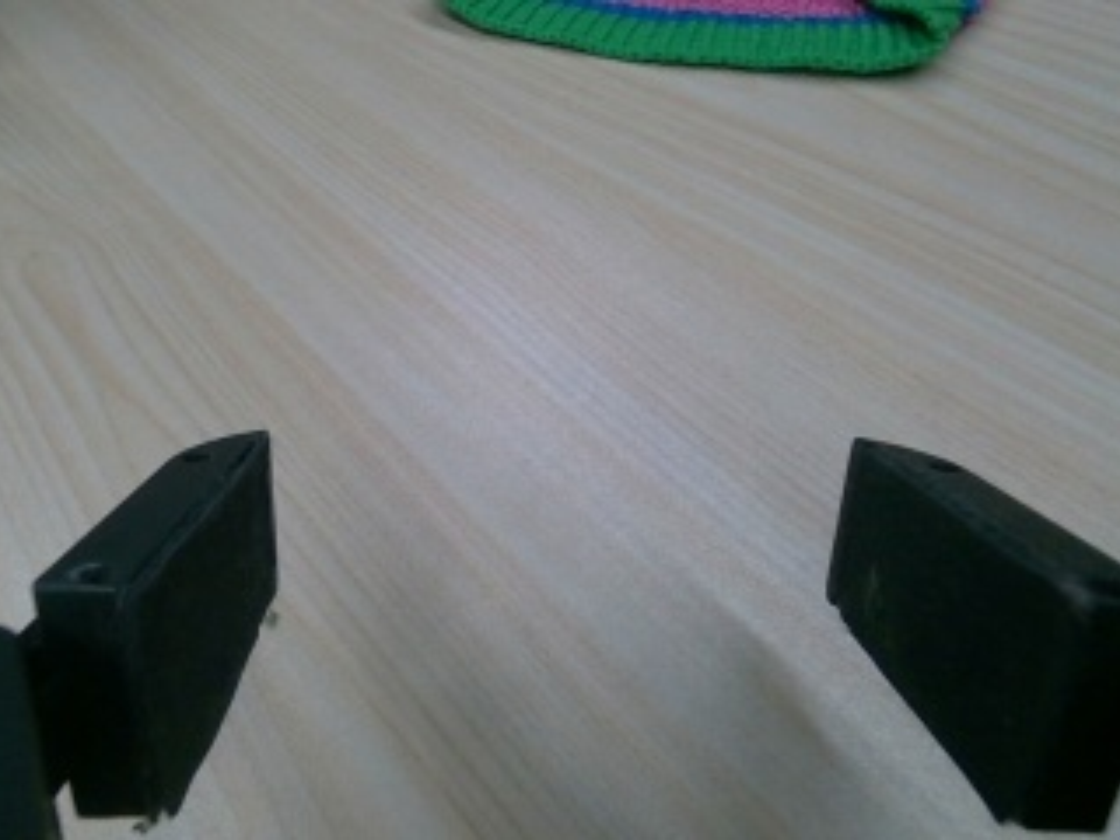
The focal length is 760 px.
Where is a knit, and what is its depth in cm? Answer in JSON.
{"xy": [838, 36], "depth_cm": 19.5}
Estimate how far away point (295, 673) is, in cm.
12.6
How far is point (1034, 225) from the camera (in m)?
0.16
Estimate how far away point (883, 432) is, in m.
0.14
